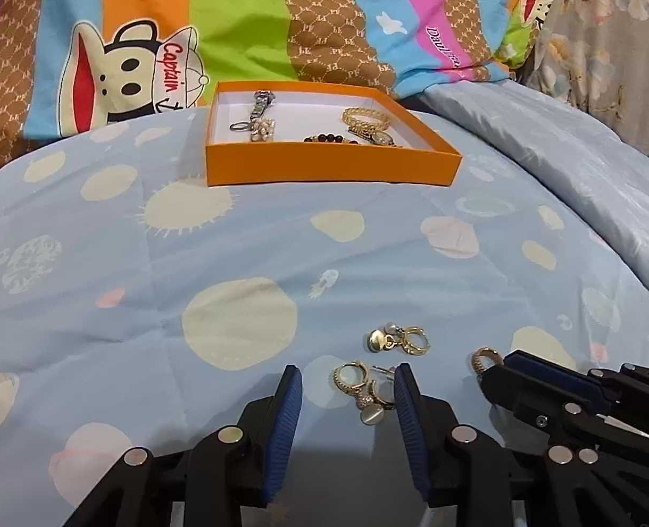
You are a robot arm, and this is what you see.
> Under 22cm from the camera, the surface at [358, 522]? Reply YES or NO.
YES
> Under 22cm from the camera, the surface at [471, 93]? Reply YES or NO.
NO
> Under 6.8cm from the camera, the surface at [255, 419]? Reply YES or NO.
NO
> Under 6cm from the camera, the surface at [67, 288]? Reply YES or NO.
NO
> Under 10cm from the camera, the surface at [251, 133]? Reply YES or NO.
NO
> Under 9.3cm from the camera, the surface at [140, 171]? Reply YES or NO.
NO
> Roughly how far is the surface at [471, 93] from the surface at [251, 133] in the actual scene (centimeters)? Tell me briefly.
They're about 39.6cm apart.
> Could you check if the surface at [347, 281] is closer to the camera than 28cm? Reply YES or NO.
YES
